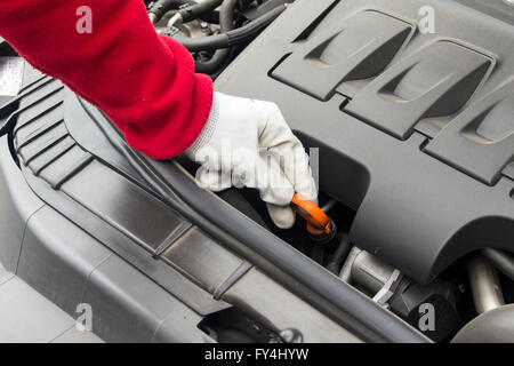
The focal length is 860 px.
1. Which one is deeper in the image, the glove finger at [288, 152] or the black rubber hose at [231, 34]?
black rubber hose
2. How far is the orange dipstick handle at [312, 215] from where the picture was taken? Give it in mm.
1008
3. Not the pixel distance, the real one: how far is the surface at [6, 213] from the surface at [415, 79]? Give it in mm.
519
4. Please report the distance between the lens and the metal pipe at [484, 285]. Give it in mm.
1000
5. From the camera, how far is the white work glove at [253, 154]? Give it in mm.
1011
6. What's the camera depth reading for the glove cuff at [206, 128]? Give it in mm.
993
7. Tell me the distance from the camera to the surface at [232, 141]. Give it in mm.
1001
